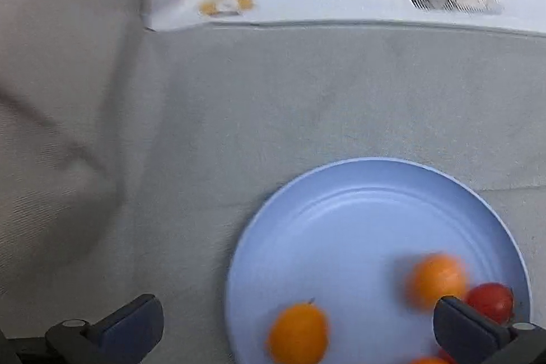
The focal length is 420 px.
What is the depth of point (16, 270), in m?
0.164
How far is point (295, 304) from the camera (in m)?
0.245
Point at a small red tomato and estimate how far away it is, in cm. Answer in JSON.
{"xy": [491, 300], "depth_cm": 22.9}
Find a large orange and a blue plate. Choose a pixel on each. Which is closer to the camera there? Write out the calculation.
Large orange: pixel (299, 333), depth ≈ 21.7 cm
Blue plate: pixel (339, 237), depth ≈ 26.7 cm
Comparison: 21.7 < 26.7
Answer: large orange
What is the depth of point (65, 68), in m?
0.213
